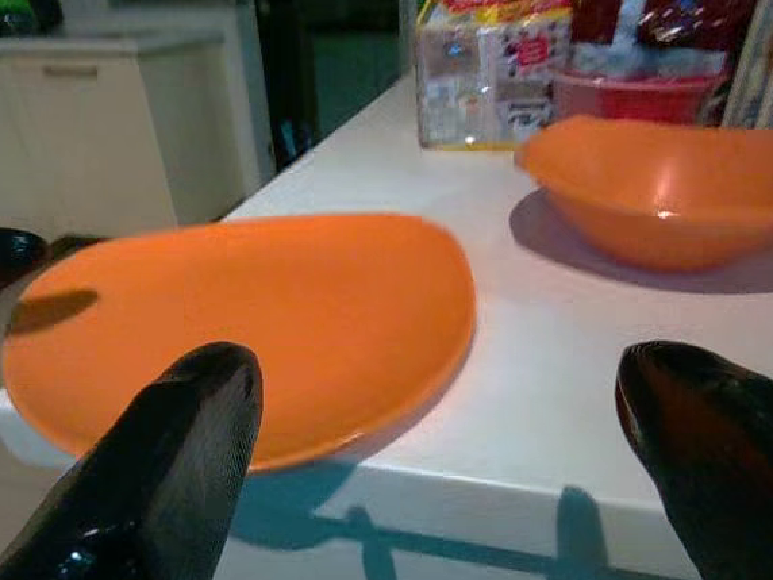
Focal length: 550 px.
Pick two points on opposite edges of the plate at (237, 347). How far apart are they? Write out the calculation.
Real span: about 20.6 cm
Endpoints: (4, 375), (475, 320)
Apparent span = sqrt((475 - 4)^2 + (375 - 320)^2) = 474 px
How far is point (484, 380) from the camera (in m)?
0.24
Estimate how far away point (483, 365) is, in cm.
24.5
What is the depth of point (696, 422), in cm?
7.7
